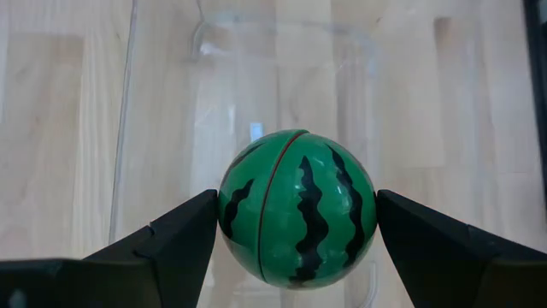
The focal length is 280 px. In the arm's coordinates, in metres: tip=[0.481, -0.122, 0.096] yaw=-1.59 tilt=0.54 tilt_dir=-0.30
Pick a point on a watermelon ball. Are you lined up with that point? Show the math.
Watermelon ball: at (297, 210)
Spot straight below the gripper: (301, 204)
Error right in the image: about -0.007 m
Error up in the image: about -0.001 m
Image right, in the arm's axes = (cos(yaw), sin(yaw)) = (cos(-1.59), sin(-1.59)) = (-0.019, -1.000)
Image up, in the arm's axes = (-sin(yaw), cos(yaw)) = (1.000, -0.019)
Move = error right * image right + error up * image up = -0.007 * (-0.019, -1.000) + (-0.001) * (1.000, -0.019) = (-0.001, 0.007) m
New position = tip + move = (0.481, -0.122) + (-0.001, 0.007) = (0.480, -0.115) m
Length of the move = sqrt((-0.001)^2 + 0.007^2) = 0.007 m
Lined up (within 0.02 m)? 0.007 < 0.02, so yes
